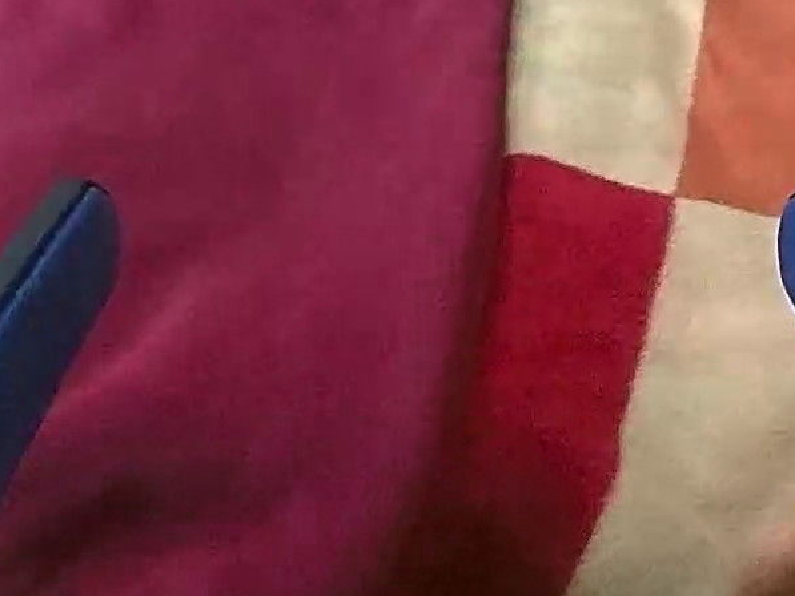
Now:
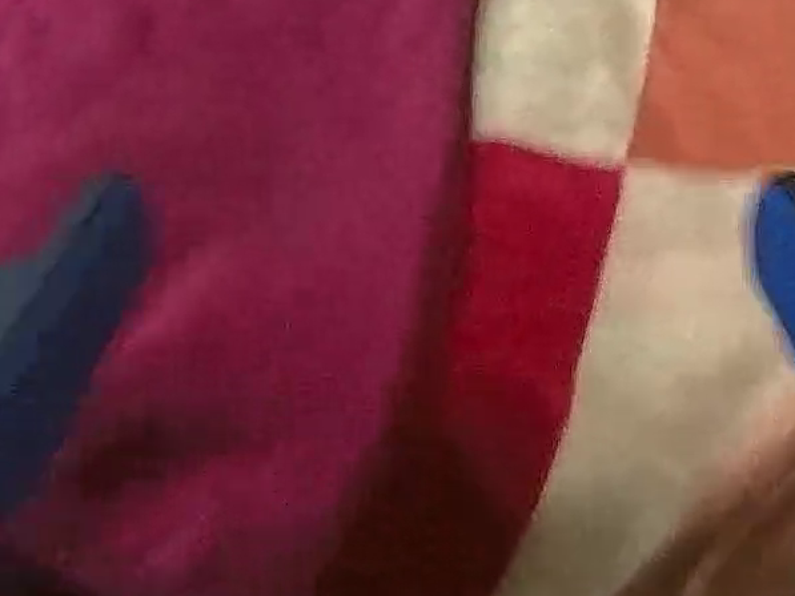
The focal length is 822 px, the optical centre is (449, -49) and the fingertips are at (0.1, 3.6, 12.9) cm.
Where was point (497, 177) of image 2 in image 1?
[533, 198]
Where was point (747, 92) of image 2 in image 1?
out of view
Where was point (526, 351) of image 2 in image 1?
[567, 403]
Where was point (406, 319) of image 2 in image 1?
[432, 357]
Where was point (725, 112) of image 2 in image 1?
[776, 138]
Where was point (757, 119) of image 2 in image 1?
out of view
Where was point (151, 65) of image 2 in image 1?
[150, 44]
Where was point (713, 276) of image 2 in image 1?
[767, 321]
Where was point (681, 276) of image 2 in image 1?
[733, 321]
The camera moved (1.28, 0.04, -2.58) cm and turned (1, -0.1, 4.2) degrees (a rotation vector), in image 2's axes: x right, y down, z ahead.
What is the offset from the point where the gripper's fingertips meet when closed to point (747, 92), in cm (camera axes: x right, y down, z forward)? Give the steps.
Match in image 1: out of view, so can't triangulate
Depth by eye ≈ 24.3 cm
Right of the camera ≈ 9.4 cm
Down from the camera ≈ 4.4 cm
Offset = (right, down, depth) - fingertips = (9.4, 4.4, 24.3) - (0.1, 3.6, 12.9) = (9.3, 0.8, 11.4) cm
Between the fingers? no
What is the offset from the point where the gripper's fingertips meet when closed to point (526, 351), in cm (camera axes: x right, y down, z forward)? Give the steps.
Match in image 1: (567, 403)
Lens distortion: too large to triangulate
Depth by eye ≈ 17.1 cm
Right of the camera ≈ 1.8 cm
Down from the camera ≈ 9.1 cm
Offset = (right, down, depth) - fingertips = (1.8, 9.1, 17.1) - (0.1, 3.6, 12.9) = (1.7, 5.5, 4.2) cm
Between the fingers? no
